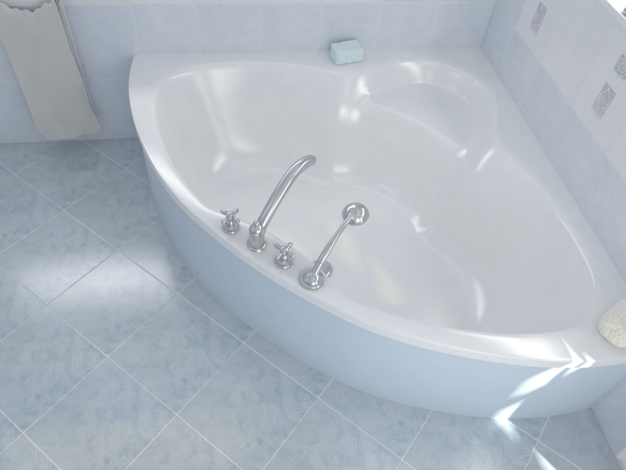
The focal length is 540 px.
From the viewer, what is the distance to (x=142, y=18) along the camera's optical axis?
2157 millimetres

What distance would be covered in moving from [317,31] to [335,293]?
1272 millimetres

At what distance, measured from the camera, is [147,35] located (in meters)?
2.21

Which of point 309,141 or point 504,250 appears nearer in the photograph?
point 504,250

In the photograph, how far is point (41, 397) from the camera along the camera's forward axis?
1778 mm

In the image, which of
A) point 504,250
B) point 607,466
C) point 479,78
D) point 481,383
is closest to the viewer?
point 481,383

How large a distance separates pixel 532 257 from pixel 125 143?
1.86 meters

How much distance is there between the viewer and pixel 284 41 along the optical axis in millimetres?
2328

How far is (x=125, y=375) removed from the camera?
6.06 feet

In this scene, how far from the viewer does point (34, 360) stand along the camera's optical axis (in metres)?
1.86

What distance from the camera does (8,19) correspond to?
2.01m

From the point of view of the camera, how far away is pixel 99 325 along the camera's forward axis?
1.96 meters

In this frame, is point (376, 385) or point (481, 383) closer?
point (481, 383)

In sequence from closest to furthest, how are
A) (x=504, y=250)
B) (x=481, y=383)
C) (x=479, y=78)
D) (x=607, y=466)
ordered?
1. (x=481, y=383)
2. (x=607, y=466)
3. (x=504, y=250)
4. (x=479, y=78)

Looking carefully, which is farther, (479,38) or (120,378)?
(479,38)

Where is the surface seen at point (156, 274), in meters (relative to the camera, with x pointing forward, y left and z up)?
(2.12, 0.61, -0.15)

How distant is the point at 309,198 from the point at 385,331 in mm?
999

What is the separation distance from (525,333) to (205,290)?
3.82 ft

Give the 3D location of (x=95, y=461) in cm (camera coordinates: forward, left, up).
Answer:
(167, 67, -69)

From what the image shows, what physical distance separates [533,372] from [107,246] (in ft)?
5.34

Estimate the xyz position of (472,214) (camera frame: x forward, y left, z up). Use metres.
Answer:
(2.14, -0.63, 0.08)

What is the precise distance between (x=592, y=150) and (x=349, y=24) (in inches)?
43.8

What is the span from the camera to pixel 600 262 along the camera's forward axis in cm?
174
